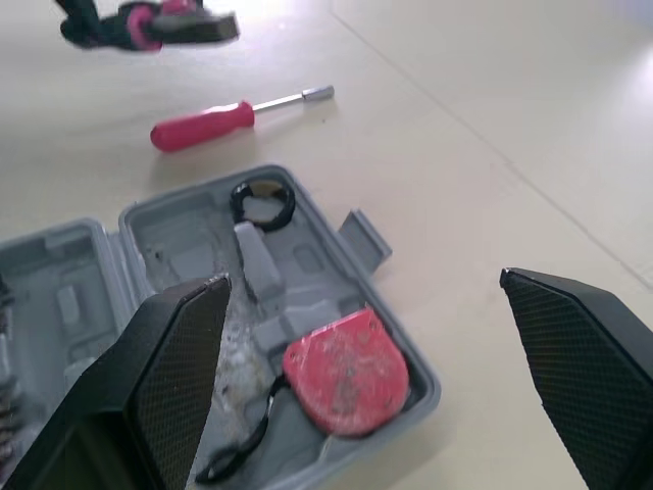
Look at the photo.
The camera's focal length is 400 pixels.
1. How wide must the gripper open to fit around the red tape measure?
Around 2.3 inches
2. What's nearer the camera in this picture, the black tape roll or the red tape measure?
The red tape measure
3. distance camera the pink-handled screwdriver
Around 13.1 inches
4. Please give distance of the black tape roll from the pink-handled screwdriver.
Around 3.8 inches
